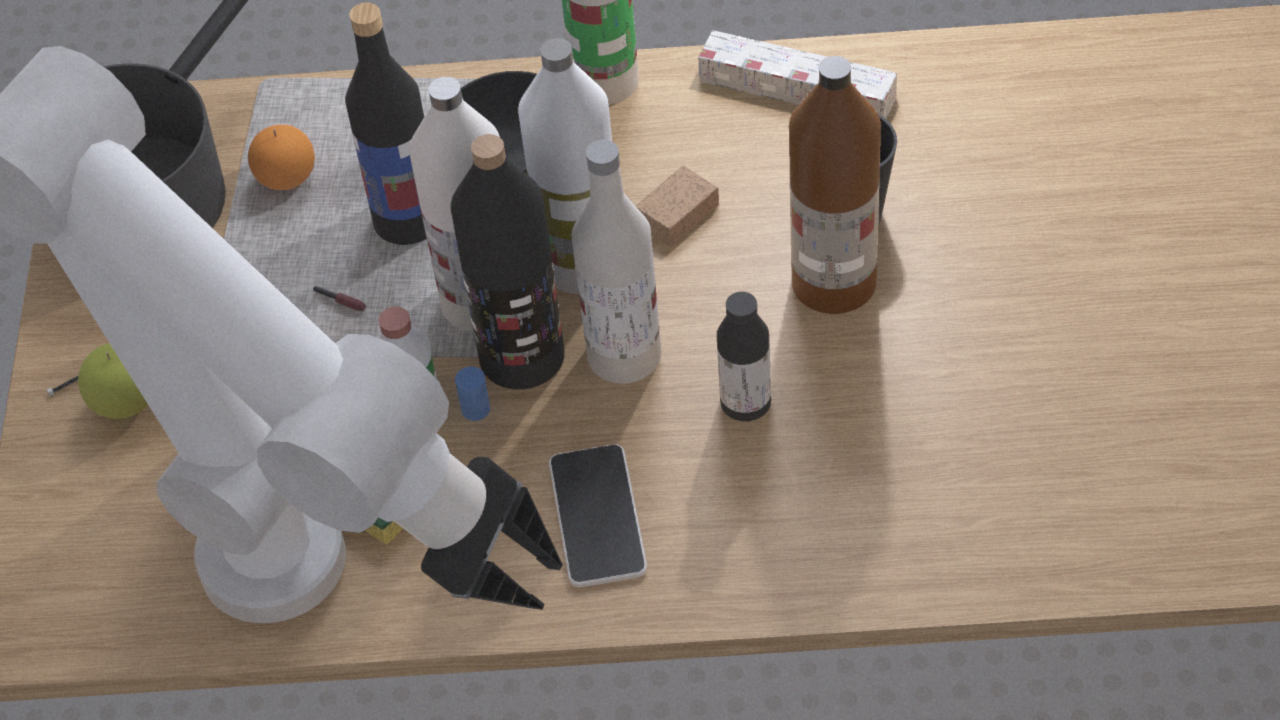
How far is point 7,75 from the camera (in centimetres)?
403.5

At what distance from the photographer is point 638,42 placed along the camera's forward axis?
3.99m

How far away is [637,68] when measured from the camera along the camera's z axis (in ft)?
8.59

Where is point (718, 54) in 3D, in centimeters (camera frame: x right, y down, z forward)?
(8.7, -33.7, 259.9)

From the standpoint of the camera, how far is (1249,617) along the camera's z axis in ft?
7.15

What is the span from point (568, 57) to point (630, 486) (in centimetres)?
41.8

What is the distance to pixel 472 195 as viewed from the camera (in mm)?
2182

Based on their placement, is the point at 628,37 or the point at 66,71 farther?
the point at 628,37

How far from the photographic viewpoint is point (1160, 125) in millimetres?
2546

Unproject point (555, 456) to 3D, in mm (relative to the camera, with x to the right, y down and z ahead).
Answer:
(-83, 95, 2313)

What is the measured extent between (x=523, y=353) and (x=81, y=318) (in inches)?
19.43

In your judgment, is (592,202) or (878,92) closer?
(592,202)

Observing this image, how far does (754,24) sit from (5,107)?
90.89 inches

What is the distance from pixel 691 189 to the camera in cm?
249.2

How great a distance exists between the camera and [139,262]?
6.009ft

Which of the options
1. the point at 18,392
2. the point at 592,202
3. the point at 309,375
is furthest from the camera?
the point at 18,392

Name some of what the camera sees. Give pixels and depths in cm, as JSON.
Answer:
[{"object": "bottle", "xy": [615, 275], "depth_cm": 224.2}]

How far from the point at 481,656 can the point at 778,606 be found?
11.05 inches
